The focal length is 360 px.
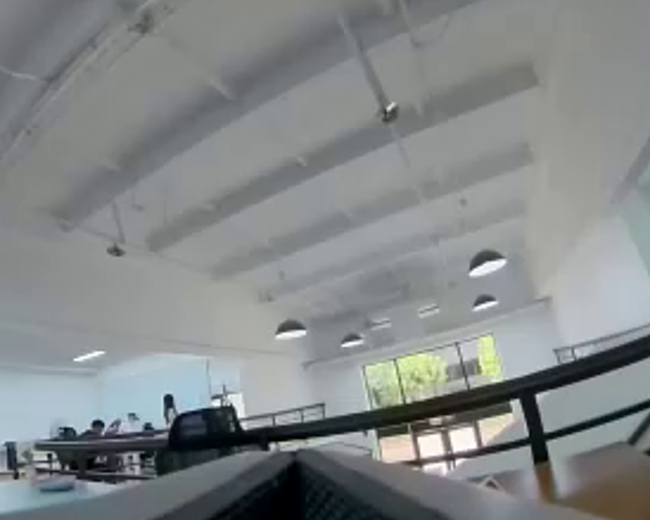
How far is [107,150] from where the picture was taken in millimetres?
2973

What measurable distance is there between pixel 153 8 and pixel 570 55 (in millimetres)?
3297

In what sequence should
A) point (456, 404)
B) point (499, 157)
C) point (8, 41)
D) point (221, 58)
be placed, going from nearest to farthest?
point (456, 404)
point (8, 41)
point (221, 58)
point (499, 157)

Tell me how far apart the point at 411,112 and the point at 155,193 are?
10.028 ft

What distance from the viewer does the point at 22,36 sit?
64.71 inches

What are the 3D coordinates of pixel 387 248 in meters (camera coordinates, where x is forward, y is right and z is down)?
(6.058, 1.076, -0.205)

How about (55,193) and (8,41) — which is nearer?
(8,41)

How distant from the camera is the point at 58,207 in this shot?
3.450m

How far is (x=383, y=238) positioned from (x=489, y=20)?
3711 millimetres

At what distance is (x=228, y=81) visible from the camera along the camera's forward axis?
273.7cm

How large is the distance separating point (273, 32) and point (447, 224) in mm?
4342

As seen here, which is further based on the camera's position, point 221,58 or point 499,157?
point 499,157

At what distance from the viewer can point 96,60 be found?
1.936 meters

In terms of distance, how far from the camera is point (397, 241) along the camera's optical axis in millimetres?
6013

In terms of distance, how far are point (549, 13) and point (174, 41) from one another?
312.3 centimetres

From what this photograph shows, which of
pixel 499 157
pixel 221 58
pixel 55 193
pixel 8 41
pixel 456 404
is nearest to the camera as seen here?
pixel 456 404

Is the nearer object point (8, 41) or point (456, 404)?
point (456, 404)

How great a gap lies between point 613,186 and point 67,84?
4496 millimetres

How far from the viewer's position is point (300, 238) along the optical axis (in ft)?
18.087

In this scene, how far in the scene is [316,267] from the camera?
6.198m

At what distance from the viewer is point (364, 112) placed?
351.2 cm

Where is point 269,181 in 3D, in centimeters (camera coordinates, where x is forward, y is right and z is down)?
(420.9, -66.7, -95.1)

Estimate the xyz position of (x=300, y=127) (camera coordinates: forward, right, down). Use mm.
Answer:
(3524, -244, -1364)
